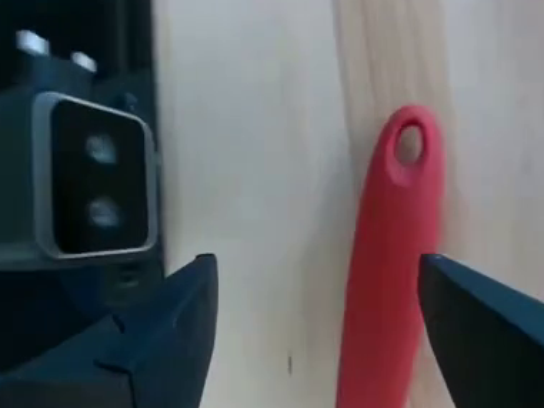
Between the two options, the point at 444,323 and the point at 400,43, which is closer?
the point at 444,323

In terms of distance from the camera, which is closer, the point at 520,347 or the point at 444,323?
the point at 520,347

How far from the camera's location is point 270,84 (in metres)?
0.152

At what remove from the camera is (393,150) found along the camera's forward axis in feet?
0.442

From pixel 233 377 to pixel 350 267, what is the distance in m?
0.054

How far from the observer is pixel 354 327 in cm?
13.8

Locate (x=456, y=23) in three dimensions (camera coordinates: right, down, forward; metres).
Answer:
(0.054, -0.053, 0.135)

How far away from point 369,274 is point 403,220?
0.019 m

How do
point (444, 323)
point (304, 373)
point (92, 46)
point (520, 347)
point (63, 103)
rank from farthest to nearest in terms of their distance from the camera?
point (92, 46)
point (304, 373)
point (63, 103)
point (444, 323)
point (520, 347)

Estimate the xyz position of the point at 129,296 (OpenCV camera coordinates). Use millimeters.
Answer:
(-49, 31, 160)

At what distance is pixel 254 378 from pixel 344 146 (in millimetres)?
80

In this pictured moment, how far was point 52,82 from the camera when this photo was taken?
0.128 meters

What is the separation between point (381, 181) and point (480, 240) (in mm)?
33

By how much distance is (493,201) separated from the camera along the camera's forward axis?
0.130m

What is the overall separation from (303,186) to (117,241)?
0.058m

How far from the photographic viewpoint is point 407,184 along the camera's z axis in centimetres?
12.9

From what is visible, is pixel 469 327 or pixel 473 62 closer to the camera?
pixel 469 327

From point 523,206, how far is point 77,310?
14.8 centimetres

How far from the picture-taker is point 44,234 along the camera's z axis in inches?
4.51

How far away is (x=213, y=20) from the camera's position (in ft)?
0.522

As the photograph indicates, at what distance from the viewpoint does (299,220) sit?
0.148 metres

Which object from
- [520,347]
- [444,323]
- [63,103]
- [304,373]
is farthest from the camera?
[304,373]

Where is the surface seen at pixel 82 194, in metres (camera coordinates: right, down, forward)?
(-0.051, -0.003, 0.125)
